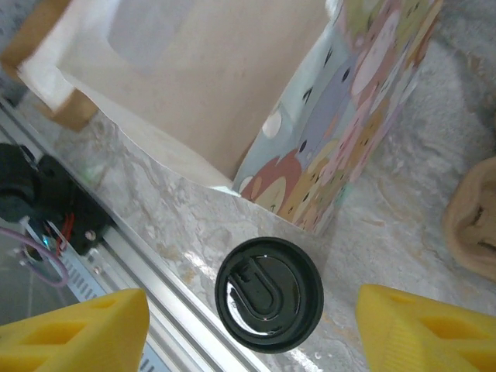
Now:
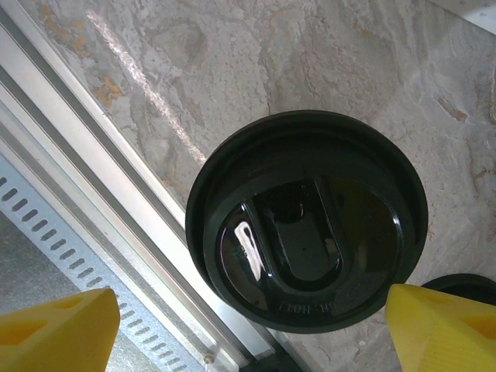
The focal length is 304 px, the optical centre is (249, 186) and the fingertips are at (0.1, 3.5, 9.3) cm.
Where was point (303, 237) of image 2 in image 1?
[256, 286]
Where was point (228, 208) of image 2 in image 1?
[223, 280]
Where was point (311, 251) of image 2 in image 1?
[261, 292]
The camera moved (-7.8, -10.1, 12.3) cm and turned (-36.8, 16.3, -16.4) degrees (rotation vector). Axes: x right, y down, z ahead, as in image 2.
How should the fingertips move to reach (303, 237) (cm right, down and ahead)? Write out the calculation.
Match in image 1: (256, 286)
Lens distortion: small
Without the rotation = (256, 286) rotated by (36.8, -16.3, 16.4) degrees = (165, 69)
Disparity in y = 69 - 237 = -168 px
Pixels from centre = 69 - 186 = -117 px
Depth = (focal length * move down - pixels from centre * move ahead) / disparity = (304 * (-10.1) - (-117) * 12.3) / (-168) = (-3070.4 - (-1439.1)) / (-168) = -1631.3 / (-168) = 9.7 cm
Right of the camera = (x - centre x) * depth / focal length = (303 - 249) * 9.7 / 304 = 1.7 cm
Down from the camera = (y - centre y) * depth / focal length = (237 - 186) * 9.7 / 304 = 1.6 cm
From the fingertips = (right, down, depth) - fingertips = (1.7, 1.6, 9.7) - (0.1, 3.5, 9.3) = (1.6, -1.9, 0.4) cm
Would closing now pinch that exact spot? maybe
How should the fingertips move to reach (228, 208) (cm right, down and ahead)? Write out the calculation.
Match in image 1: (223, 280)
Lens distortion: small
Without the rotation = (223, 280) rotated by (36.8, -16.3, 16.4) degrees = (129, 52)
Disparity in y = 52 - 208 = -156 px
Pixels from centre = 52 - 186 = -134 px
Depth = (focal length * move down - pixels from centre * move ahead) / disparity = (304 * (-10.1) - (-134) * 12.3) / (-156) = (-3070.4 - (-1648.2)) / (-156) = -1422.2 / (-156) = 9.1 cm
Right of the camera = (x - centre x) * depth / focal length = (228 - 249) * 9.1 / 304 = -0.6 cm
Down from the camera = (y - centre y) * depth / focal length = (208 - 186) * 9.1 / 304 = 0.7 cm
From the fingertips = (right, down, depth) - fingertips = (-0.6, 0.7, 9.1) - (0.1, 3.5, 9.3) = (-0.7, -2.8, -0.2) cm
Would closing now pinch that exact spot? no
